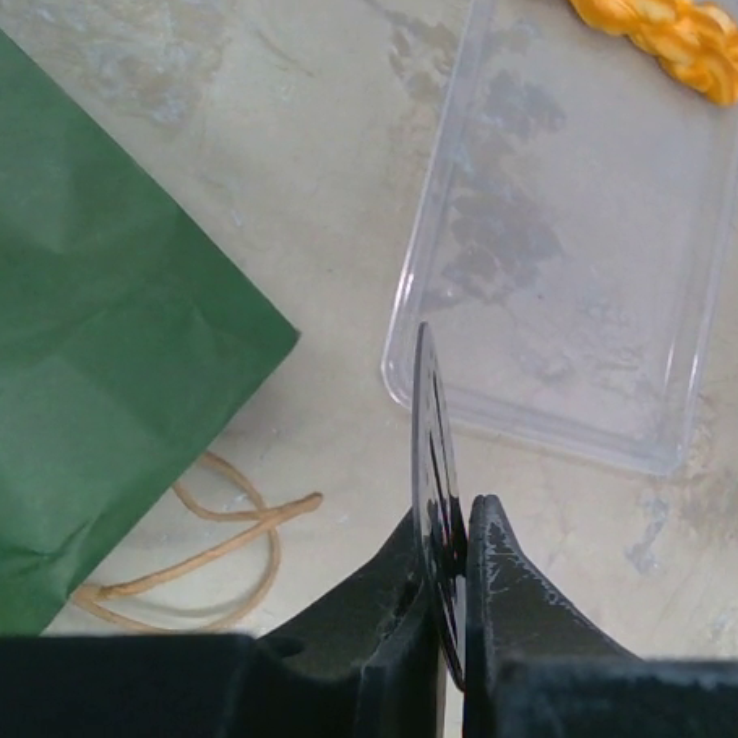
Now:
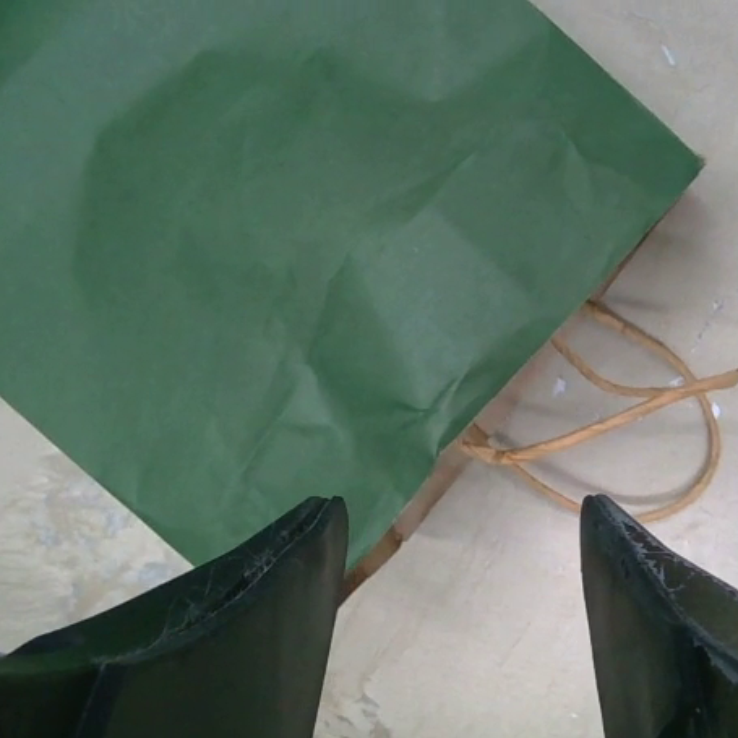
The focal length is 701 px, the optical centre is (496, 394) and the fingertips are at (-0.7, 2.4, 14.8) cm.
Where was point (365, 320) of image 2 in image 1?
out of view
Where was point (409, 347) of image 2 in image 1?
[31, 491]
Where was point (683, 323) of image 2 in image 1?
[249, 446]
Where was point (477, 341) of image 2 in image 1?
[111, 483]
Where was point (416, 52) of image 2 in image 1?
[37, 204]
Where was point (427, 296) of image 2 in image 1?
[54, 440]
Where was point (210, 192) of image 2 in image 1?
out of view
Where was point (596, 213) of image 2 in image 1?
[219, 370]
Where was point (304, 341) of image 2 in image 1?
out of view
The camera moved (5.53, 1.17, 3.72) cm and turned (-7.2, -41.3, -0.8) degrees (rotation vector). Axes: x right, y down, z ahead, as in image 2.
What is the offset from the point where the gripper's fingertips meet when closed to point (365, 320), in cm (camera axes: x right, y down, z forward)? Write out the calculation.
Same point in image 1: out of view, so can't triangulate
Depth by eye ~ 20.1 cm
Right of the camera = (x - centre x) * depth / focal length = (365 - 496) * 20.1 / 701 = -3.8 cm
Down from the camera = (y - centre y) * depth / focal length = (320 - 394) * 20.1 / 701 = -2.1 cm
Offset = (right, down, depth) - fingertips = (-3.8, -2.1, 20.1) - (-0.7, 2.4, 14.8) = (-3.1, -4.5, 5.3) cm
Would the fingertips close on that exact spot? no
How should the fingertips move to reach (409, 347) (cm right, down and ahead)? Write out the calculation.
Same point in image 1: (31, 491)
Lens distortion: small
Without the rotation = (31, 491) rotated by (7.2, 41.3, 0.8) degrees = (593, 388)
Parallax in x = 593 - 409 = 184 px
Pixels from centre = 593 - 496 = 97 px
Depth = (focal length * move right - pixels from centre * move ahead) / parallax = (701 * 5.53 - 97 * 3.72) / 184 = (3876.53 - 360.84) / 184 = 3515.69 / 184 = 19.1 cm
Right of the camera = (x - centre x) * depth / focal length = (409 - 496) * 19.1 / 701 = -2.4 cm
Down from the camera = (y - centre y) * depth / focal length = (347 - 394) * 19.1 / 701 = -1.3 cm
Offset = (right, down, depth) - fingertips = (-2.4, -1.3, 19.1) - (-0.7, 2.4, 14.8) = (-1.7, -3.7, 4.3) cm
Would the fingertips close on that exact spot? no
